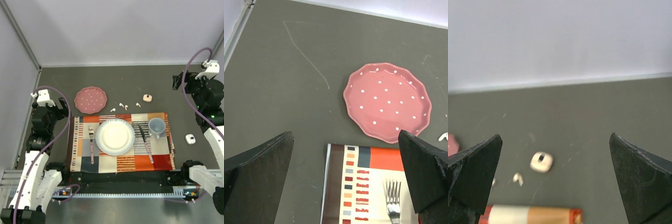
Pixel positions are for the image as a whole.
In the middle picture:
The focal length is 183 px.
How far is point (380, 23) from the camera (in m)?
0.533
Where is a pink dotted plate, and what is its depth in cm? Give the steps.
Pixel: (388, 100)
Edges: (357, 70), (418, 135)
Span in the image = sqrt((418 - 357)^2 + (135 - 70)^2) = 89 px
Actual span ≈ 19.4 cm
Distance = focal length * actual span / span in the image = 183 * 19.4 / 89 = 39.9 cm
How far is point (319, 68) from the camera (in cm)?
43.6
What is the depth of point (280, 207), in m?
0.307
